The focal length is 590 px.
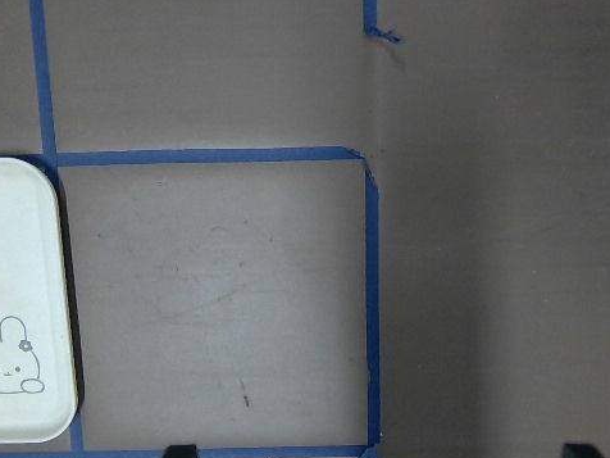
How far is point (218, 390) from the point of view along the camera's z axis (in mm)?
478

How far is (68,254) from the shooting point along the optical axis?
0.468 meters

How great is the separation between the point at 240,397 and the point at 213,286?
3.65 inches

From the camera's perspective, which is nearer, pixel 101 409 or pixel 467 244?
pixel 467 244

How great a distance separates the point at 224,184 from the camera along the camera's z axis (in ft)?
1.490

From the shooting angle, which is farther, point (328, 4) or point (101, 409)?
point (101, 409)

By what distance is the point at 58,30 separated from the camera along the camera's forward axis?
1.459ft

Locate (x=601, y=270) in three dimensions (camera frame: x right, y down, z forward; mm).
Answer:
(231, 32, 449)

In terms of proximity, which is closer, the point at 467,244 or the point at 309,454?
the point at 467,244

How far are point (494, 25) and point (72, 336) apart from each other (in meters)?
0.400

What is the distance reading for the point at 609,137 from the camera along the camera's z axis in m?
0.434

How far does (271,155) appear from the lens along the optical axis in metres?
0.449

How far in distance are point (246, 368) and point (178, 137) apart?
18.7 centimetres

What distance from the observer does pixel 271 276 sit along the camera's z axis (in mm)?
462

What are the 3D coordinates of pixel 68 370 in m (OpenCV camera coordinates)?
(-0.187, 0.112, 0.479)

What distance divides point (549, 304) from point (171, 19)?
0.358m

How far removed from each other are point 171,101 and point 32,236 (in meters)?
0.149

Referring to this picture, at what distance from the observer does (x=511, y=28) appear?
42.7cm

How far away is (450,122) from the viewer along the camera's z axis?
1.439ft

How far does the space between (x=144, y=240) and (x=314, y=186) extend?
137mm

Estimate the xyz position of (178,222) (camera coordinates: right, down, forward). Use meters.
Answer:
(-0.096, -0.005, 0.460)
